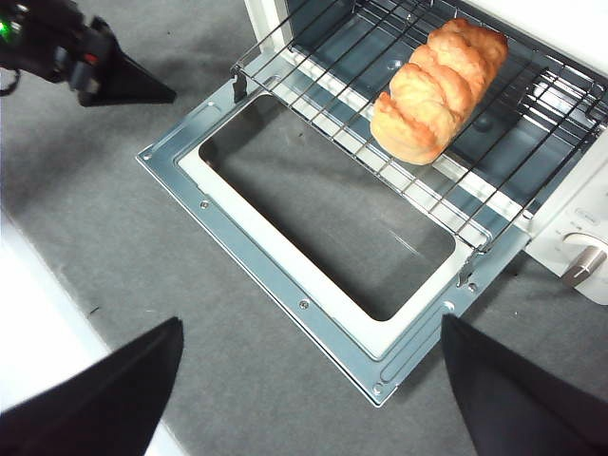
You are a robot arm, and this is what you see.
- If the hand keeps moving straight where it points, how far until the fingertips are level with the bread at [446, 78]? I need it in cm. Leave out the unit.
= 18.4
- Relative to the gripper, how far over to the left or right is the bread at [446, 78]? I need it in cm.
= 8.5 to the right
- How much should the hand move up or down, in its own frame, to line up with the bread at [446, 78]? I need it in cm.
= 6.1 up
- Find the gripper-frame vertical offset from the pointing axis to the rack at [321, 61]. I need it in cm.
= 7.1 up
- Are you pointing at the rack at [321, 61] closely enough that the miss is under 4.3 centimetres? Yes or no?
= no
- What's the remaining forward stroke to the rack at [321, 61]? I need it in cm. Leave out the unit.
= 34.1
